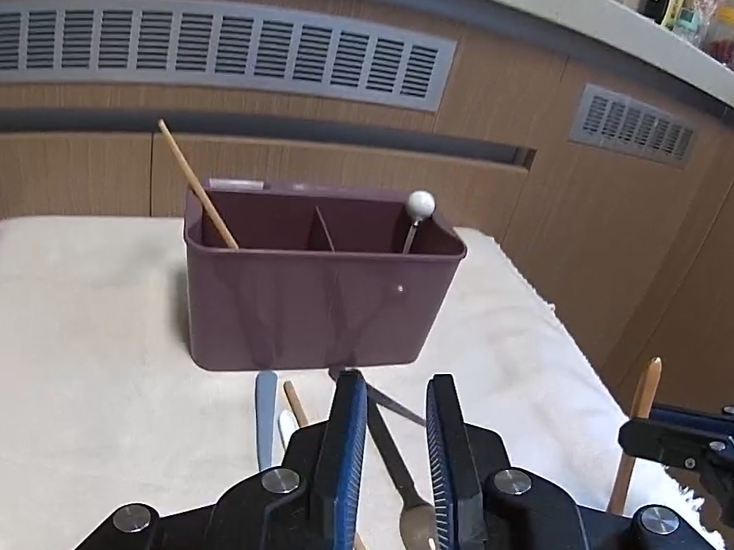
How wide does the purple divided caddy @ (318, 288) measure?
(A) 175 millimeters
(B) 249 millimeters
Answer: A
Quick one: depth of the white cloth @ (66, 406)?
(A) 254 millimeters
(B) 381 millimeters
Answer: A
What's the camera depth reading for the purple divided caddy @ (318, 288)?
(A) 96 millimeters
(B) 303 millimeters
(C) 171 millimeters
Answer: B
